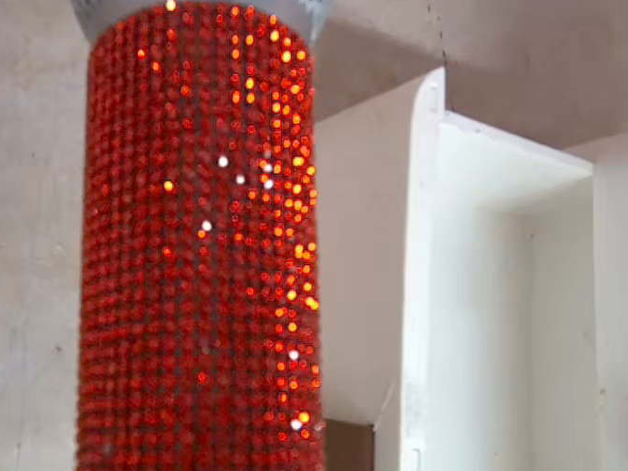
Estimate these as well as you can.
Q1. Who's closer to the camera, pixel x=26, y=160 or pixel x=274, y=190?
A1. pixel x=274, y=190

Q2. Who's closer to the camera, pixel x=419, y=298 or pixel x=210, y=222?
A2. pixel x=210, y=222

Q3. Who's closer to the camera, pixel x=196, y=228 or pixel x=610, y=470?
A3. pixel x=196, y=228

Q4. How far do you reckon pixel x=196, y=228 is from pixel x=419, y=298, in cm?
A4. 16.7 cm

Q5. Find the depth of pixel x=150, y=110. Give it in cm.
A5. 8.1 cm

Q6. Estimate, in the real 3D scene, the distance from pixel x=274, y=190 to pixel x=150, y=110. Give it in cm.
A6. 1.9 cm

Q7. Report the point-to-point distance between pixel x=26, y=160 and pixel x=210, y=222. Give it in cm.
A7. 17.0 cm

